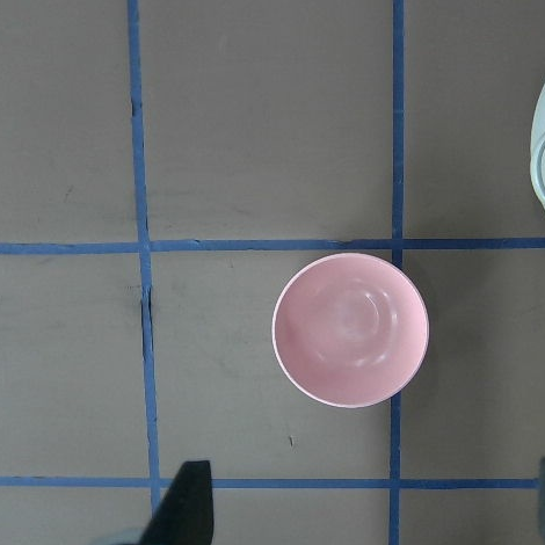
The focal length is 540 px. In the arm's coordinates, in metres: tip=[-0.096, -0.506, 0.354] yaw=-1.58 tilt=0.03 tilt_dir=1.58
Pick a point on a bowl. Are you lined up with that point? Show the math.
Bowl: at (351, 328)
Spot straight below the gripper: (354, 301)
Error right in the picture: about -0.003 m
Error up in the picture: about -0.026 m
Picture right, in the arm's axes = (cos(yaw), sin(yaw)) = (cos(-1.58), sin(-1.58)) = (-0.009, -1.000)
Picture up, in the arm's axes = (-sin(yaw), cos(yaw)) = (1.000, -0.009)
Move = error right * picture right + error up * picture up = -0.003 * (-0.009, -1.000) + (-0.026) * (1.000, -0.009) = (-0.026, 0.003) m
New position = tip + move = (-0.096, -0.506) + (-0.026, 0.003) = (-0.122, -0.503) m
Length of the move = sqrt((-0.026)^2 + 0.003^2) = 0.026 m
Lined up (within 0.02 m)? 0.026 >= 0.02, so no
